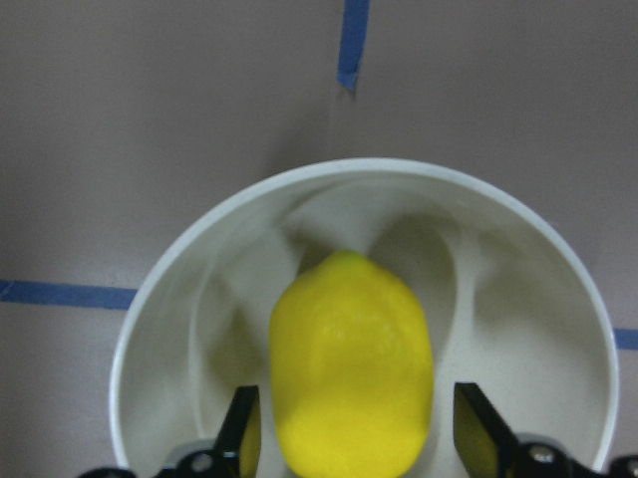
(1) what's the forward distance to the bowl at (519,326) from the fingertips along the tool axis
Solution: The bowl: 0.013 metres.
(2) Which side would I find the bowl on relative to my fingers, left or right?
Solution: Pretty sure it's right.
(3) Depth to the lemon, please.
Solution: The camera is 0.147 metres from the lemon.
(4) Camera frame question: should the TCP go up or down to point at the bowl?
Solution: Looks like up.
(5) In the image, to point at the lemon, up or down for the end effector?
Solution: Up, in its own frame.
